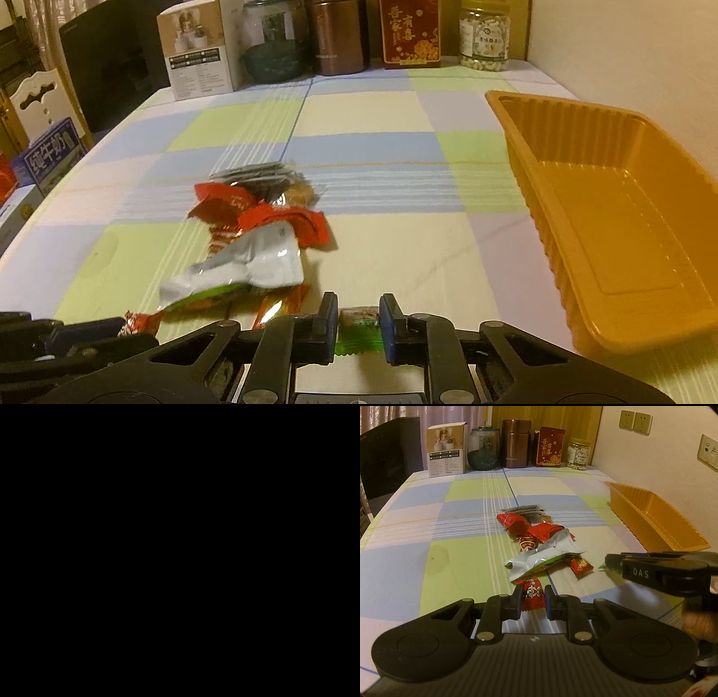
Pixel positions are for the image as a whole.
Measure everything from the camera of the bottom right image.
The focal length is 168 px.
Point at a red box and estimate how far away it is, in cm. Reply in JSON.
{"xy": [550, 447], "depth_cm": 56.6}
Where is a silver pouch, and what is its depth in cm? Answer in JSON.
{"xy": [545, 555], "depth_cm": 22.2}
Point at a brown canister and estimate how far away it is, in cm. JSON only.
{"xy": [516, 444], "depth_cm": 52.2}
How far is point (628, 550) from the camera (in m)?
0.28
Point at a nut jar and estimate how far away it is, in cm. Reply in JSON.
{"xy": [578, 454], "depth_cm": 60.8}
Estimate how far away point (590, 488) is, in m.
0.50
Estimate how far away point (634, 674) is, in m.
0.03
